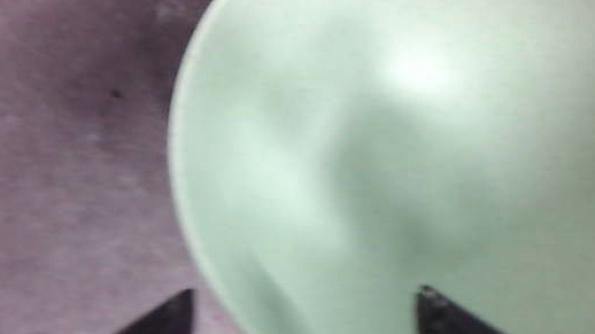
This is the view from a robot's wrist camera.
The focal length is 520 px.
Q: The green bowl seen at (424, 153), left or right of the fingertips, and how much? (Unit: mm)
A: 50 mm to the right
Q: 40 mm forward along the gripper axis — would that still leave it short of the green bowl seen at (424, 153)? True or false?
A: True
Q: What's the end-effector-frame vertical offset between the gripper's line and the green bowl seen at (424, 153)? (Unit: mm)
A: 13 mm up
